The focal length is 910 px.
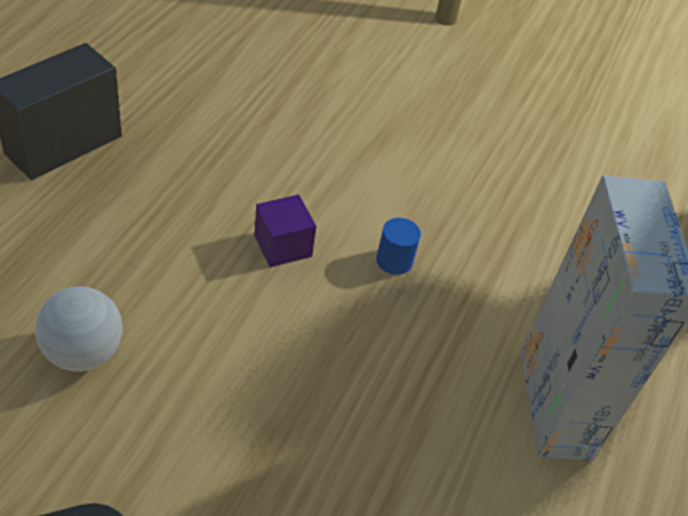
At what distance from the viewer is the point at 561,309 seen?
591 millimetres

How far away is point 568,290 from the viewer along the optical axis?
0.581m

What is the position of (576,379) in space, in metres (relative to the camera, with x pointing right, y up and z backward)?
(0.141, -0.074, -0.553)

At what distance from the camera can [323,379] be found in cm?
63.5

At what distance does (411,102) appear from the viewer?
0.850 meters

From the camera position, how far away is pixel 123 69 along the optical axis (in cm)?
83.3

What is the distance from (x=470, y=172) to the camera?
79.6 cm

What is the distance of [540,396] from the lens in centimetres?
61.9

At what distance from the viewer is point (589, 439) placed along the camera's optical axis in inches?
23.50

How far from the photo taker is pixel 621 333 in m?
0.509
